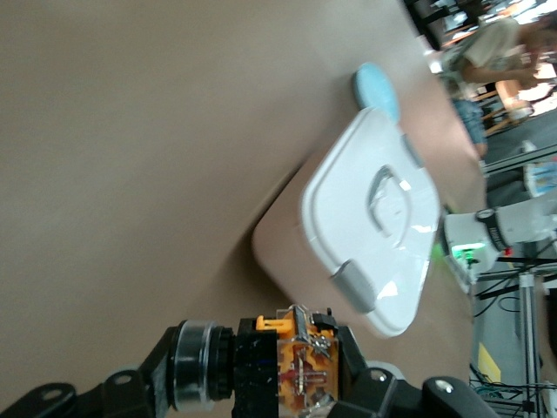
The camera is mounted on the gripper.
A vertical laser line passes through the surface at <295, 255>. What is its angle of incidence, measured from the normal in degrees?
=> 76
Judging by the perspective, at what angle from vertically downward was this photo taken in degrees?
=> 46
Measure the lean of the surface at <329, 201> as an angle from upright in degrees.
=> 89
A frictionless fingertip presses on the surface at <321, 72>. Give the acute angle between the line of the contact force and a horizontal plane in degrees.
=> 90
